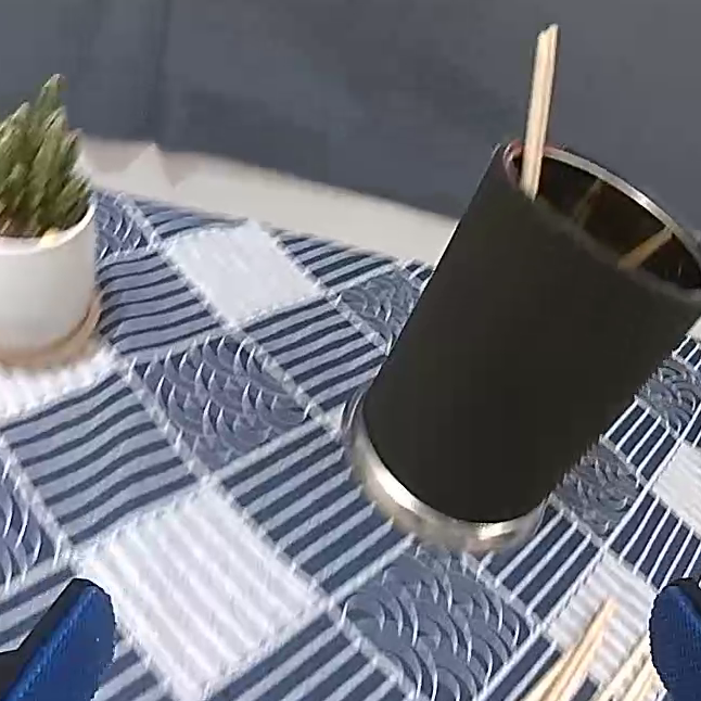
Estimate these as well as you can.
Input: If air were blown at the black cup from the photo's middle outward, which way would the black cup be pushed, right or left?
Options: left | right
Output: right
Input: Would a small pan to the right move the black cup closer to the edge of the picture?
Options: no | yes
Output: no
